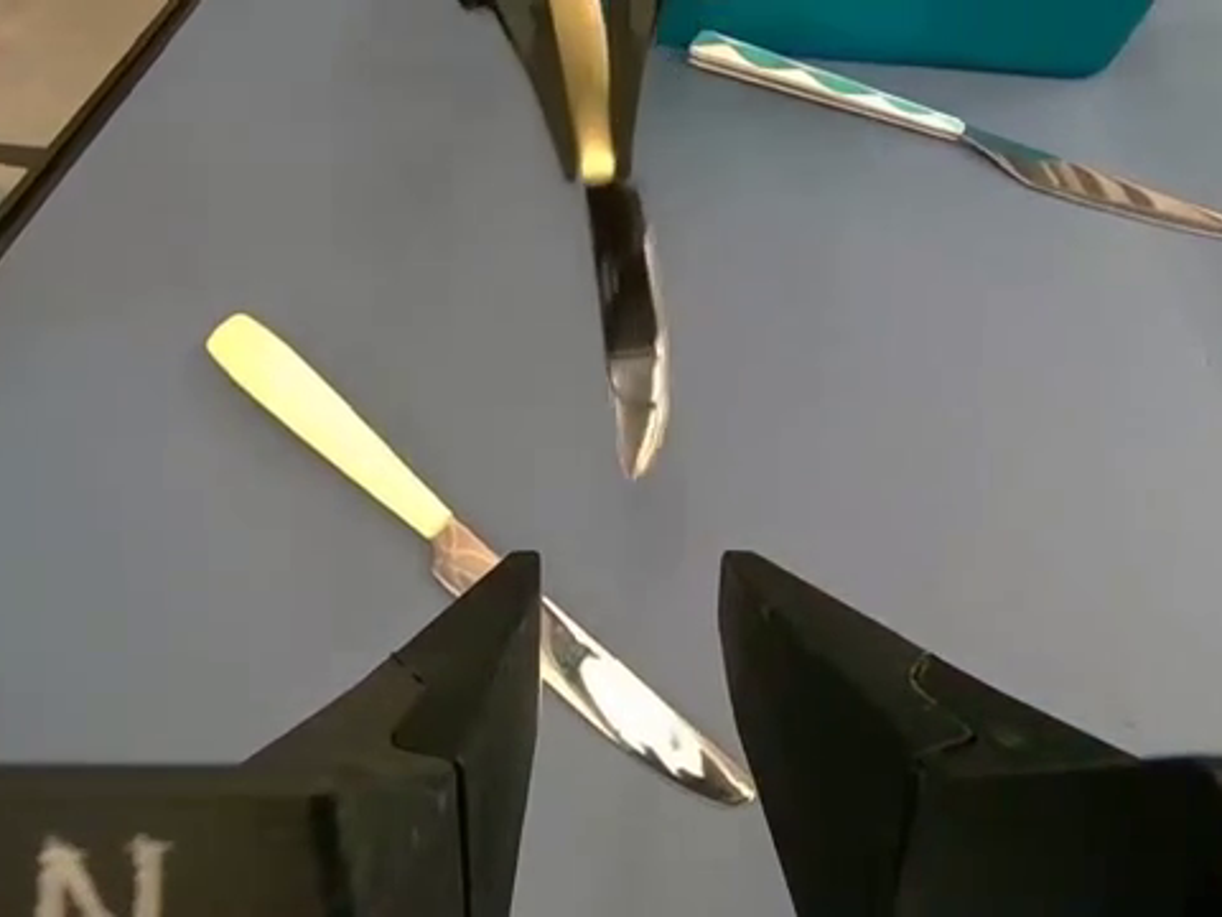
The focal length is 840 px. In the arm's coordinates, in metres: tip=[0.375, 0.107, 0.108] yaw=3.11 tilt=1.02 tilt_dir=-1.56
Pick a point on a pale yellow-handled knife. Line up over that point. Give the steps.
Pale yellow-handled knife: at (594, 683)
Where the gripper would land: (649, 821)
Gap right in the picture: about -0.013 m
Gap up in the picture: about 0.034 m
Picture right, in the arm's axes = (cos(yaw), sin(yaw)) = (cos(3.11), sin(3.11)) = (-1.000, 0.032)
Picture up, in the arm's axes = (-sin(yaw), cos(yaw)) = (-0.032, -1.000)
Move = gap right * picture right + gap up * picture up = -0.013 * (-1.000, 0.032) + 0.034 * (-0.032, -1.000) = (0.012, -0.034) m
New position = tip + move = (0.375, 0.107) + (0.012, -0.034) = (0.387, 0.073) m
Length of the move = sqrt(0.012^2 + (-0.034)^2) = 0.036 m
Lined up before moving (within 0.02 m)? 0.036 >= 0.02, so no
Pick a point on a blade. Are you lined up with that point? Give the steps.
Blade: at (1042, 169)
Where the gripper would land: (649, 821)
Gap right in the picture: about 0.165 m
Gap up in the picture: about 0.232 m
Picture right, in the arm's axes = (cos(yaw), sin(yaw)) = (cos(3.11), sin(3.11)) = (-1.000, 0.032)
Picture up, in the arm's axes = (-sin(yaw), cos(yaw)) = (-0.032, -1.000)
Move = gap right * picture right + gap up * picture up = 0.165 * (-1.000, 0.032) + 0.232 * (-0.032, -1.000) = (-0.172, -0.227) m
New position = tip + move = (0.375, 0.107) + (-0.172, -0.227) = (0.203, -0.120) m
Length of the move = sqrt((-0.172)^2 + (-0.227)^2) = 0.285 m
Lined up (within 0.02 m)? 0.285 >= 0.02, so no
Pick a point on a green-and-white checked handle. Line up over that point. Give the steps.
Green-and-white checked handle: at (719, 52)
Where the gripper would land: (649, 821)
Gap right in the picture: about 0.047 m
Gap up in the picture: about 0.307 m
Picture right, in the arm's axes = (cos(yaw), sin(yaw)) = (cos(3.11), sin(3.11)) = (-1.000, 0.032)
Picture up, in the arm's axes = (-sin(yaw), cos(yaw)) = (-0.032, -1.000)
Move = gap right * picture right + gap up * picture up = 0.047 * (-1.000, 0.032) + 0.307 * (-0.032, -1.000) = (-0.057, -0.305) m
New position = tip + move = (0.375, 0.107) + (-0.057, -0.305) = (0.318, -0.198) m
Length of the move = sqrt((-0.057)^2 + (-0.305)^2) = 0.310 m
Lined up before moving (within 0.02 m)? 0.310 >= 0.02, so no
